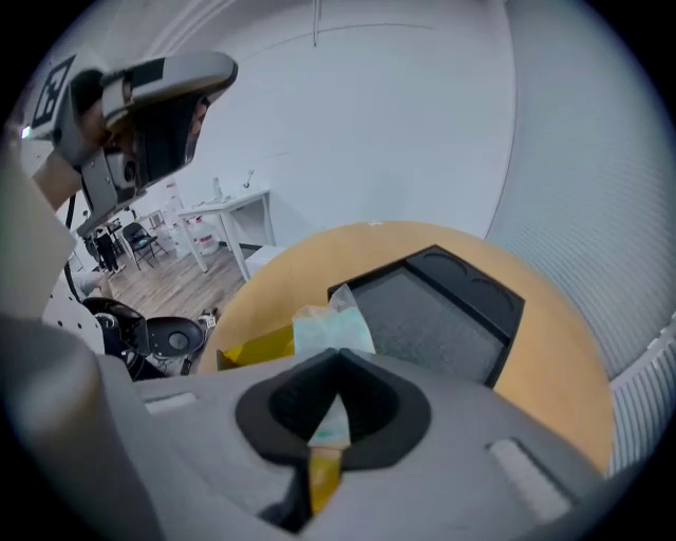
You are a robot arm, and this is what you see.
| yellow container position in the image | x=254, y=344 |
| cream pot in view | No |
